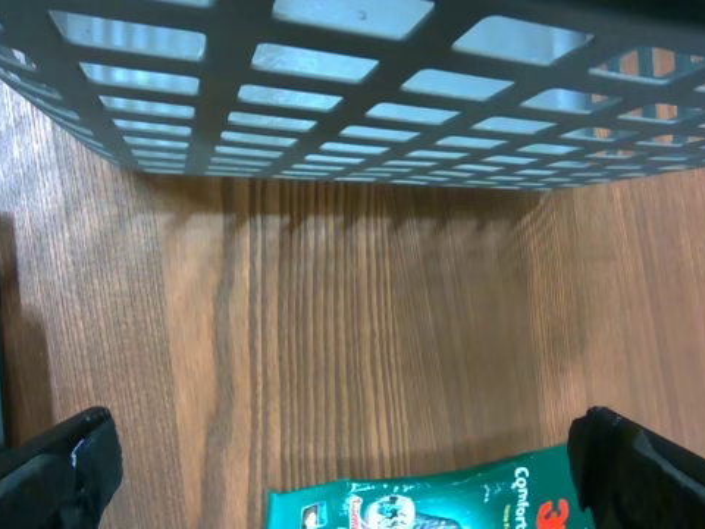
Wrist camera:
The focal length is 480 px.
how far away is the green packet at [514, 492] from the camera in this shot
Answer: 0.344 metres
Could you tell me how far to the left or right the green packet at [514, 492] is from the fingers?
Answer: right: 0.120 metres
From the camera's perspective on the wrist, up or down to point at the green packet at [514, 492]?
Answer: down
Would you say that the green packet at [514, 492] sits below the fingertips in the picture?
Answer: yes
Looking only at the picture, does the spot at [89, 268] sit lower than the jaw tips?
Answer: no
